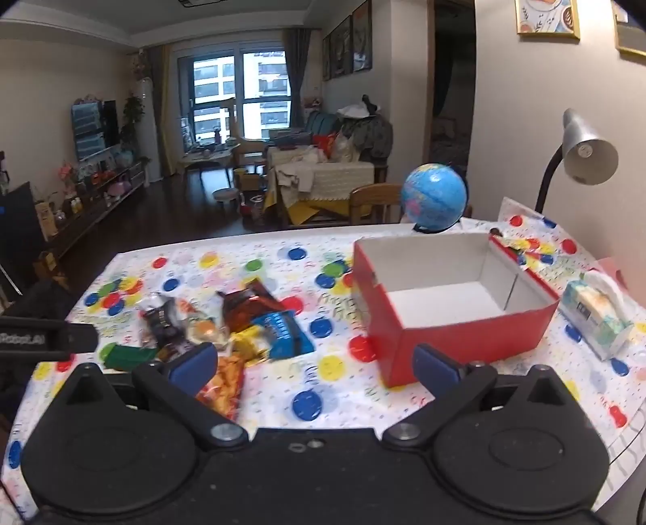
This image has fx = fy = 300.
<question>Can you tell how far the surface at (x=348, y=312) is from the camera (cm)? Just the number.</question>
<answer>50</answer>
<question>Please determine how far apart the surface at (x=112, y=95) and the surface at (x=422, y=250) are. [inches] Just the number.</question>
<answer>184</answer>
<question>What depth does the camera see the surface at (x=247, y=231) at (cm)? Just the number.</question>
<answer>252</answer>
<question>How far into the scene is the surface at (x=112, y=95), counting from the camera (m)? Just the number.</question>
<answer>2.95</answer>
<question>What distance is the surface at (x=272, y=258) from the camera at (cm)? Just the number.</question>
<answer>65</answer>
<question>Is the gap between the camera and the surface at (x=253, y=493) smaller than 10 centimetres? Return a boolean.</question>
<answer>True</answer>
